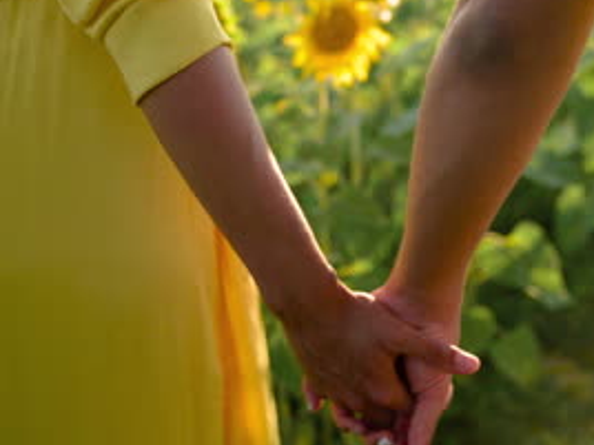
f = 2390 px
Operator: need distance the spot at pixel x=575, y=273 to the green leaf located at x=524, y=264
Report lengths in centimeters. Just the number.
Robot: 45
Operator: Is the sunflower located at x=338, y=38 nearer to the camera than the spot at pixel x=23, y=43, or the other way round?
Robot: spot at pixel x=23, y=43
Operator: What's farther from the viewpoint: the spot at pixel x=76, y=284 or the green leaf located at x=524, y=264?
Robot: green leaf located at x=524, y=264
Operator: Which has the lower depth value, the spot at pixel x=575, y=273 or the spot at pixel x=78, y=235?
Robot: spot at pixel x=78, y=235
